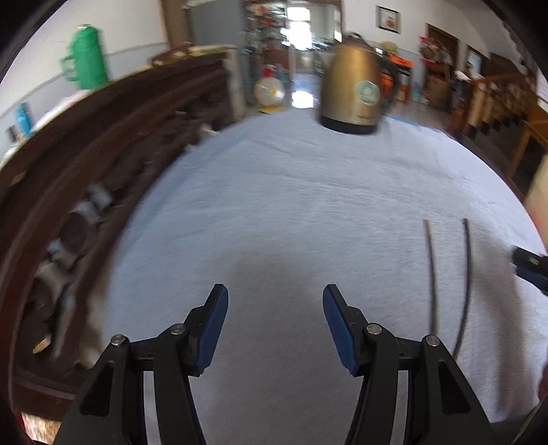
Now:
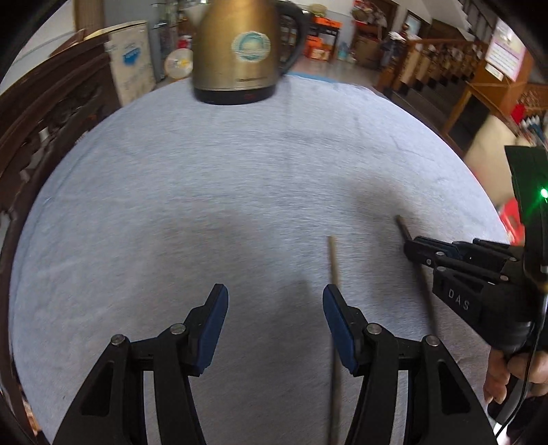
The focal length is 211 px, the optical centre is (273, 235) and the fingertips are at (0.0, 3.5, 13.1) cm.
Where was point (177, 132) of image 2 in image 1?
[317, 146]
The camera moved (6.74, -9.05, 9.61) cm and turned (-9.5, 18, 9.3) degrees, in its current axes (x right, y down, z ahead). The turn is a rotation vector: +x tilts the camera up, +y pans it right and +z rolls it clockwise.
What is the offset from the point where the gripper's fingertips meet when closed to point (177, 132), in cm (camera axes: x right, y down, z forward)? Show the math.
Match in image 1: (317, 146)
Lens distortion: too large to triangulate
Estimated depth ~ 22.9 cm
Right of the camera ~ -12.5 cm
Down from the camera ~ -13.2 cm
From the fingertips = (right, down, depth) - fingertips = (-12.5, -13.2, 22.9) - (0.0, 3.5, 13.1) = (-12.5, -16.7, 9.8) cm
If I closed now, would that point be between the fingertips? no
